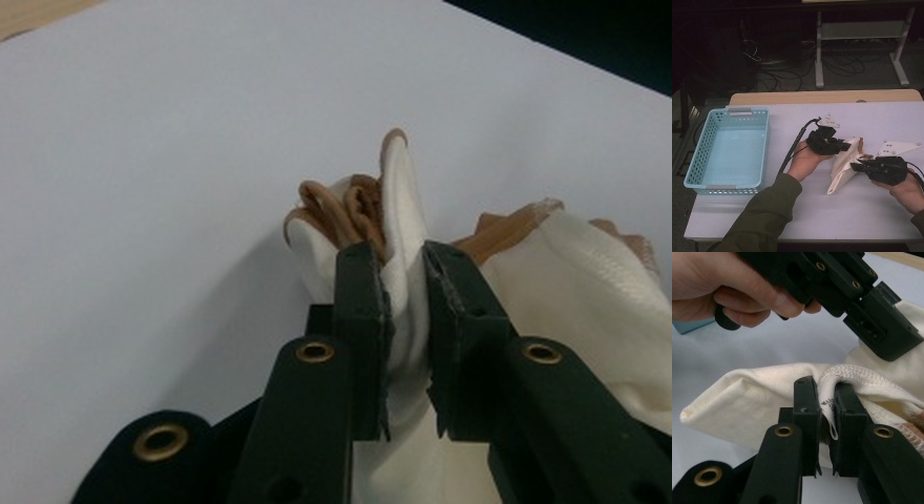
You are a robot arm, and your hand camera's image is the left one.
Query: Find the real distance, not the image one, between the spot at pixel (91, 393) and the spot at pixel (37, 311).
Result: The 3D distance between the spot at pixel (91, 393) and the spot at pixel (37, 311) comes to 4.2 centimetres.
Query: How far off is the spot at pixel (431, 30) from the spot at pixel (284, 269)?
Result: distance from the spot at pixel (284, 269) to the spot at pixel (431, 30) is roughly 25.6 centimetres
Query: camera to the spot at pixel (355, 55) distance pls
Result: In this image, the depth of the spot at pixel (355, 55) is roughly 31.6 centimetres.
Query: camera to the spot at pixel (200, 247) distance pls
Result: Judging by eye, the spot at pixel (200, 247) is 20.5 centimetres from the camera.
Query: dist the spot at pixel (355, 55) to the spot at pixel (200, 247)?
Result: The distance of the spot at pixel (355, 55) from the spot at pixel (200, 247) is about 18.9 centimetres.
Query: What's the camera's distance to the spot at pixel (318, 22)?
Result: The distance between the camera and the spot at pixel (318, 22) comes out to 33.5 centimetres.
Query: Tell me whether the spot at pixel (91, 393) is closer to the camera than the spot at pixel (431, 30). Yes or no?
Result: yes
